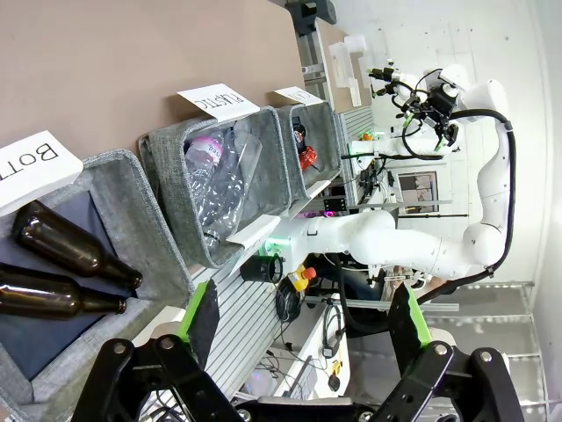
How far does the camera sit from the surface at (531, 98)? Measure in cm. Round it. Approximately 232 cm.
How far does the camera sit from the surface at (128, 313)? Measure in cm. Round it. Approximately 39 cm.
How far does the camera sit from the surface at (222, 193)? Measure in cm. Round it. Approximately 63 cm.
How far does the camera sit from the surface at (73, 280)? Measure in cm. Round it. Approximately 32 cm.
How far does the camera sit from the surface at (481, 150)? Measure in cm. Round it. Approximately 272 cm.
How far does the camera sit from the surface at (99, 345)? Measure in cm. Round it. Approximately 34 cm.
